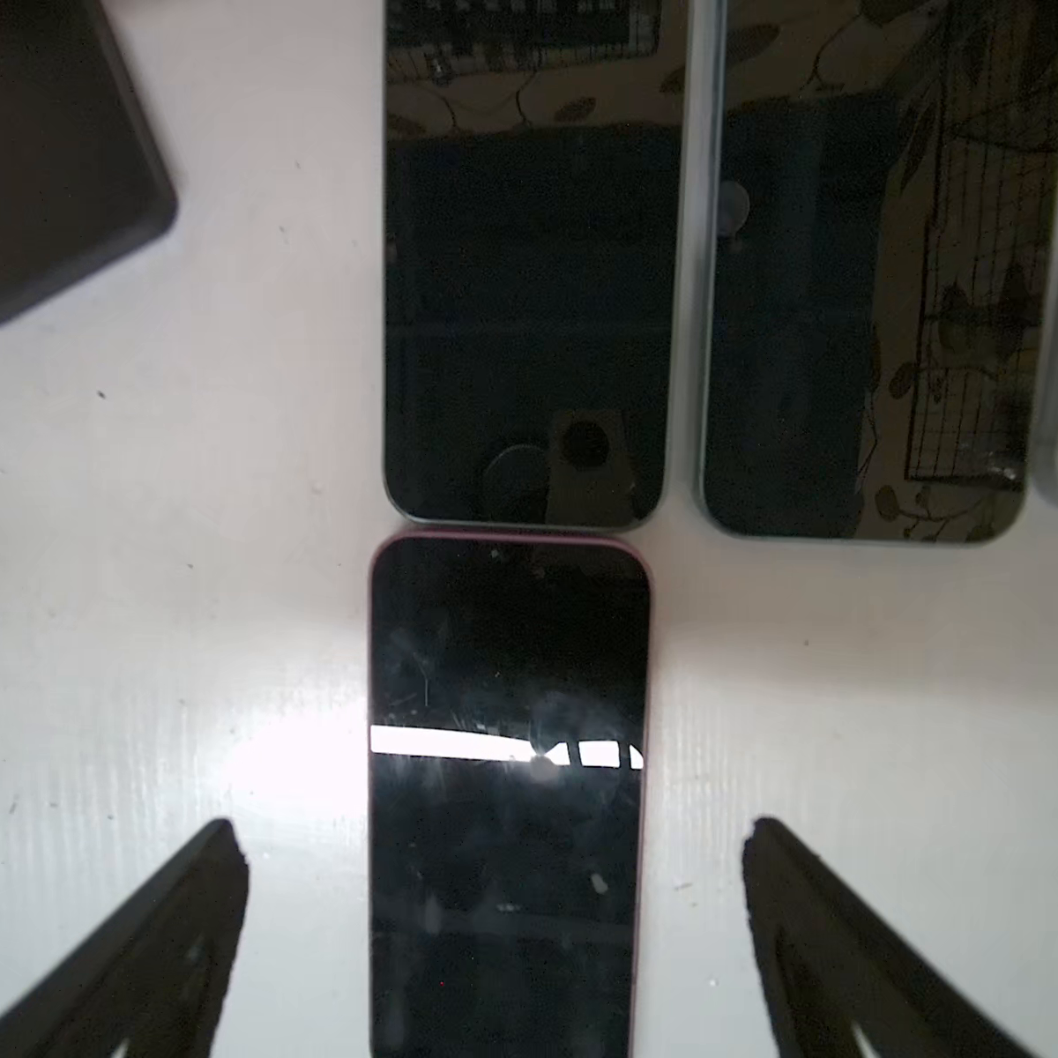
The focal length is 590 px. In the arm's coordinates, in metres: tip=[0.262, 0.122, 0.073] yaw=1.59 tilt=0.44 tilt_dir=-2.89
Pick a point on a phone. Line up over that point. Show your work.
Phone: pixel (511, 622)
Going straight down, the gripper lands at: (513, 714)
Gap right in the image ≈ -0.001 m
Gap up in the image ≈ 0.022 m
Image right, in the arm's axes = (cos(yaw), sin(yaw)) = (cos(1.59), sin(1.59)) = (-0.019, 1.000)
Image up, in the arm's axes = (-sin(yaw), cos(yaw)) = (-1.000, -0.019)
Move = gap right × image right + gap up × image up = -0.001 × (-0.019, 1.000) + 0.022 × (-1.000, -0.019) = (-0.022, -0.001) m
Goal = tip + move = (0.262, 0.122) + (-0.022, -0.001) = (0.240, 0.121) m
Distance to move = √((-0.022)² + (-0.001)²) = 0.022 m
Lined up before moving (within 0.02 m)? 0.022 ≥ 0.02, so no
